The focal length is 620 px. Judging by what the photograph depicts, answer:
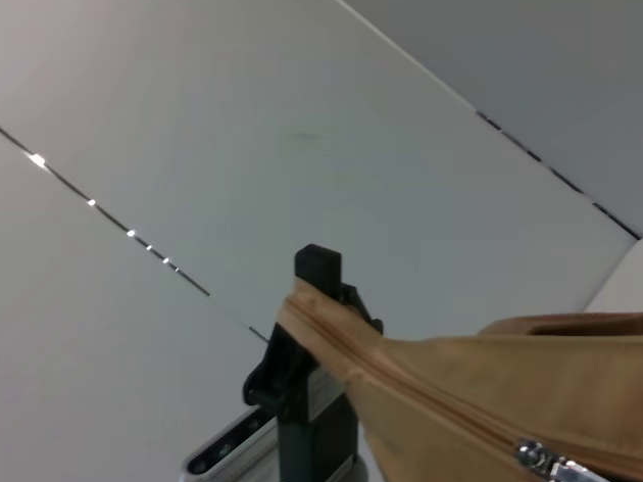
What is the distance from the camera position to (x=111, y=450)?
2.426 ft

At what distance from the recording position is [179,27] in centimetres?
77.3

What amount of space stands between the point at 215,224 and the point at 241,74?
19.1cm

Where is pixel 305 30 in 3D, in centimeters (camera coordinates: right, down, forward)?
(-2.0, -26.6, 78.4)

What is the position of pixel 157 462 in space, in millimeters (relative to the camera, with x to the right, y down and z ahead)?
(-194, 263, 743)

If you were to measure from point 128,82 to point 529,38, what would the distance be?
0.47 meters

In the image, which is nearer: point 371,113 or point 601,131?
point 601,131

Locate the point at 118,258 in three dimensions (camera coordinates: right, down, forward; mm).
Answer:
(-245, 22, 754)

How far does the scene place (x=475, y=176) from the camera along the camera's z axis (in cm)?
79.2

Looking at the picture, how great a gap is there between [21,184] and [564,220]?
67.4 cm

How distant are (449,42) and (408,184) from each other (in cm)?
17.6

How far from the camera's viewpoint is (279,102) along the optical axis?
77.8cm

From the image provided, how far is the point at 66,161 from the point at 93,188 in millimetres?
44

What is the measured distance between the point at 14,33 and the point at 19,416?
0.46 meters

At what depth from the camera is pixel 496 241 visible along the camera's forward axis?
2.592ft

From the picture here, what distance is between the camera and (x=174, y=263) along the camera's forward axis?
2.487 feet

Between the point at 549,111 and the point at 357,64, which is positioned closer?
the point at 549,111

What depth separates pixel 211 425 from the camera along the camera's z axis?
750 mm

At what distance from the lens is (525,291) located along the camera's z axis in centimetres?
79.0

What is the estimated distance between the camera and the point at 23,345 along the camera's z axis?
0.74 m

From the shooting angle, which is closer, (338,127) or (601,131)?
(601,131)
